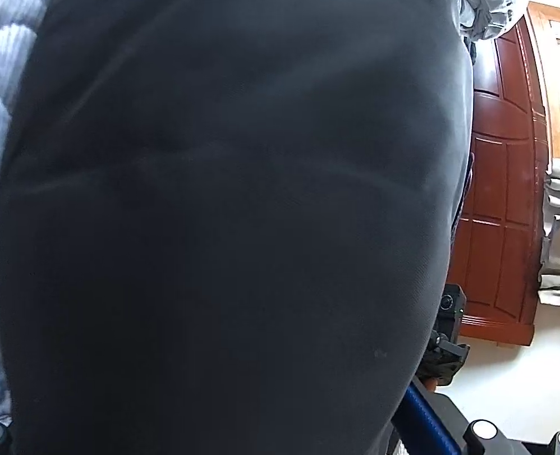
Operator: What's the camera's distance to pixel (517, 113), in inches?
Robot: 44.8
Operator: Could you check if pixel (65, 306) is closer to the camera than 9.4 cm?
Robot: yep
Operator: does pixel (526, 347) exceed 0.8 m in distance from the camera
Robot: yep
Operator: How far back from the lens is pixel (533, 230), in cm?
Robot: 111.7
